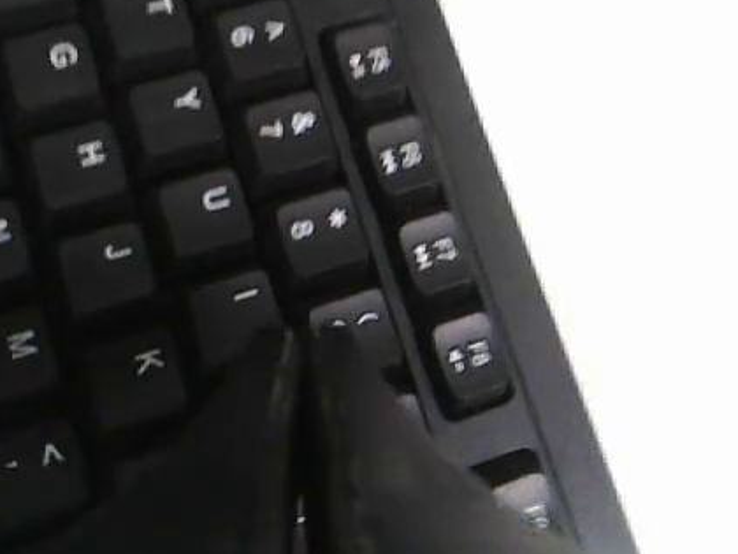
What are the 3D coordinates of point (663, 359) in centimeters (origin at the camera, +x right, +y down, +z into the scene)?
(6.3, 1.7, 19.6)

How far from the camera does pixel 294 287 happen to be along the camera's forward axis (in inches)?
6.00

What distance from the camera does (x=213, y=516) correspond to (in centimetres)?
7.0

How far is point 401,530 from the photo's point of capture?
0.227ft

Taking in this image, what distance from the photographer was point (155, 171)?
15.0 cm

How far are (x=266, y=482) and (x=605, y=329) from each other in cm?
13.1

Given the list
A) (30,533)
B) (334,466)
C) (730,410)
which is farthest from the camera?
(730,410)

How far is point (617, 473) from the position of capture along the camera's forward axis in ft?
0.620

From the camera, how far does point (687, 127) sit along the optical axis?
20.5 cm

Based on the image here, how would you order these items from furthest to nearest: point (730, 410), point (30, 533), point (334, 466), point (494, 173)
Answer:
point (730, 410) > point (494, 173) > point (30, 533) > point (334, 466)

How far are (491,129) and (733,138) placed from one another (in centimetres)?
5.9

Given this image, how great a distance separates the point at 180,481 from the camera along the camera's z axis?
7.6 centimetres

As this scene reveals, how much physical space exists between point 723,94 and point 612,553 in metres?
0.110

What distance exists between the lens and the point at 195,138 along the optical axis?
0.151m

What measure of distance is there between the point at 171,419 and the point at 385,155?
0.196 ft

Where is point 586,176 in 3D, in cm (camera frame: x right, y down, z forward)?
(4.8, -2.3, 19.7)

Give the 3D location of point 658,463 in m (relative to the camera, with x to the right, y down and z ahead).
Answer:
(0.059, 0.038, 0.192)

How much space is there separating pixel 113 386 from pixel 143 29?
0.064 meters

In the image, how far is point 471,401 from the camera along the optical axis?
0.155 metres

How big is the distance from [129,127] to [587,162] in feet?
0.338

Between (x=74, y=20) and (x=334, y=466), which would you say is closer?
(x=334, y=466)

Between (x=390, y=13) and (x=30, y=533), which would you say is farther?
(x=390, y=13)

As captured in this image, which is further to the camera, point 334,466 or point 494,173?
point 494,173
